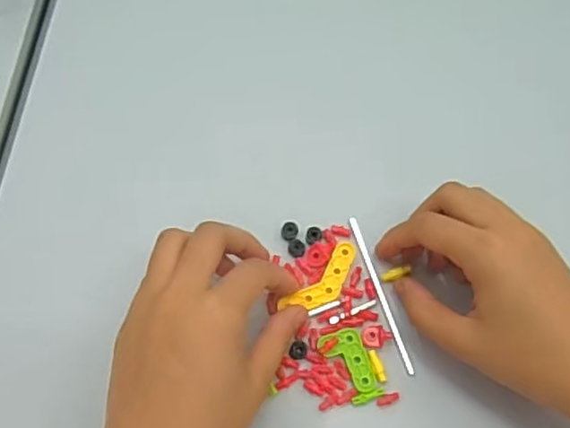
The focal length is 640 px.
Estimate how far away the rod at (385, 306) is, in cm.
37.4
